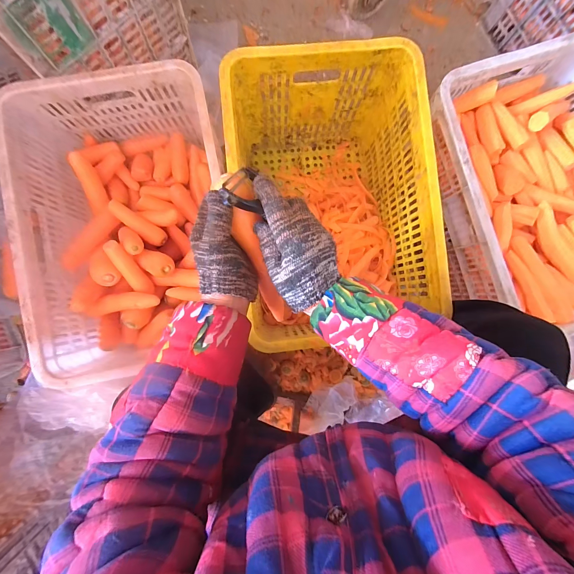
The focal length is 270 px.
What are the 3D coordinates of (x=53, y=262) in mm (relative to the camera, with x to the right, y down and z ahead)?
(-451, -47, 523)

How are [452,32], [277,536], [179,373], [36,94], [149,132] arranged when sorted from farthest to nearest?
[452,32], [149,132], [36,94], [179,373], [277,536]

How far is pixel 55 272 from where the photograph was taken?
523 mm

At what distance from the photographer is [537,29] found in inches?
27.33

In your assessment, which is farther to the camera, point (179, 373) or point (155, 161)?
point (155, 161)

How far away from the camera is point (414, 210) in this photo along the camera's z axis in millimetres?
535

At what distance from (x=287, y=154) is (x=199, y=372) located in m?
0.68

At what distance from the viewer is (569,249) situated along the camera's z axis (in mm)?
531

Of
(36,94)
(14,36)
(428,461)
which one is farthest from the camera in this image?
(36,94)

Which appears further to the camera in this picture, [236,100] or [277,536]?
[236,100]

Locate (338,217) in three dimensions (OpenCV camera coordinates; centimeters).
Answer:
(12.4, -16.9, 65.7)

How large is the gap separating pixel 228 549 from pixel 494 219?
2.139 ft

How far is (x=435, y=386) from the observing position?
0.764 ft

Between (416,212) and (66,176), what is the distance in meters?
0.75

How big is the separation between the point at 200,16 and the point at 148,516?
1.11m

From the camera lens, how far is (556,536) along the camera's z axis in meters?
0.15

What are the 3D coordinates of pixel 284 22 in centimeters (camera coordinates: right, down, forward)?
(-0.8, -76.4, 78.1)

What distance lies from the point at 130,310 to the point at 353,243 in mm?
508

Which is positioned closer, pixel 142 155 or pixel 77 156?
pixel 77 156

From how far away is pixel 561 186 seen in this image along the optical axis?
57.3 centimetres

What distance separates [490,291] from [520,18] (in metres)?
0.76

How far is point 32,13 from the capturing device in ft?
1.37

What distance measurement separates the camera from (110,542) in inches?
7.04
